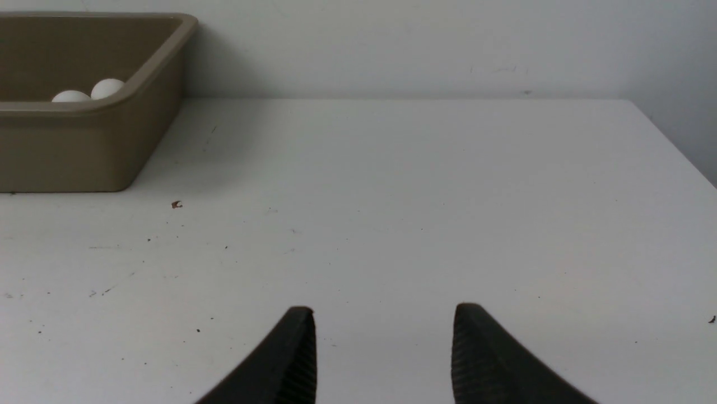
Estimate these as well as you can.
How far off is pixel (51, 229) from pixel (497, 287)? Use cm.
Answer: 33.4cm
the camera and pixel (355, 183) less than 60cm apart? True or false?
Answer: True
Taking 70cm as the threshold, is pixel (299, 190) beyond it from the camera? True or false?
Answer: False
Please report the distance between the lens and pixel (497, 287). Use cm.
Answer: 34.4cm
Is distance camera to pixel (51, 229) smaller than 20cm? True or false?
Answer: False
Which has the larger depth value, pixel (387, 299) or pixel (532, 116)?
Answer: Pixel (532, 116)
